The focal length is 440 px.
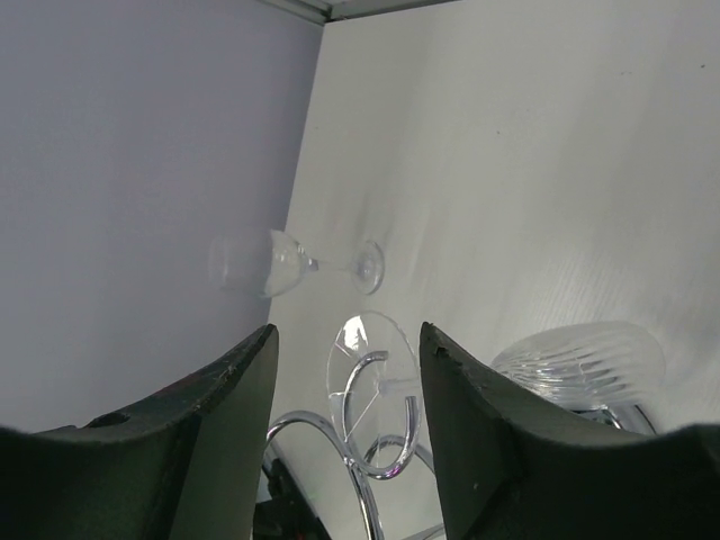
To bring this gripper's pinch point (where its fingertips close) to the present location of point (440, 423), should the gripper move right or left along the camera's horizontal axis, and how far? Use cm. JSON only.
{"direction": "right", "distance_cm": 2.3}

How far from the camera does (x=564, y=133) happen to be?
0.355m

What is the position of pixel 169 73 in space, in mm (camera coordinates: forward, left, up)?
(666, 290, 305)

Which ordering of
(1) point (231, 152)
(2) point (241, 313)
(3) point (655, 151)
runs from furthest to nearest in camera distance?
(2) point (241, 313) → (1) point (231, 152) → (3) point (655, 151)

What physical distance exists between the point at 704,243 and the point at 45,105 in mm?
763

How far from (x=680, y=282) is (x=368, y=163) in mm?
389

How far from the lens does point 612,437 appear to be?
0.061m

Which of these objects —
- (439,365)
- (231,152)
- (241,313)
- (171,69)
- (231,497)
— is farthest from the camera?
(241,313)

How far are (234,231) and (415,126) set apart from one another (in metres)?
0.430

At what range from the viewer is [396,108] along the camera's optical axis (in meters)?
0.537

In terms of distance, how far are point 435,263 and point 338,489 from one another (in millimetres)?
364

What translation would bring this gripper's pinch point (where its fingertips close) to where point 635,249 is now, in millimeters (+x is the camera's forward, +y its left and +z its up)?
(158, -197, 37)

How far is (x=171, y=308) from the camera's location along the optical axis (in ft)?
2.626

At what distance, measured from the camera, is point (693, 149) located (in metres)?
0.280

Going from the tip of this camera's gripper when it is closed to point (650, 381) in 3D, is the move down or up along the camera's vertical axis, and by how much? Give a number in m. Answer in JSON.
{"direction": "down", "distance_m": 0.053}

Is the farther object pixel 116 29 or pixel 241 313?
pixel 241 313

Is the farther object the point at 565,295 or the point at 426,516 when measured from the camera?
the point at 426,516

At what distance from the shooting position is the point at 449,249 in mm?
457

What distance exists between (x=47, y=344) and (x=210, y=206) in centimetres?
34.9

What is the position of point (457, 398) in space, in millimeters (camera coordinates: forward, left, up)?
(90, -20, -26)

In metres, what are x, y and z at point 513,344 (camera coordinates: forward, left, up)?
(0.387, -0.135, -0.063)

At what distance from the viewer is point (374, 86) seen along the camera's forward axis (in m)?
0.579

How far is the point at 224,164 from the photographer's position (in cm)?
75.6

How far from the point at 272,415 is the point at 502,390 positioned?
0.784 meters

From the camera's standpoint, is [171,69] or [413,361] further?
[171,69]

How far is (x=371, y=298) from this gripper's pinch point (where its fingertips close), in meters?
0.417

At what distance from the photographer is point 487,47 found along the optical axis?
1.386ft
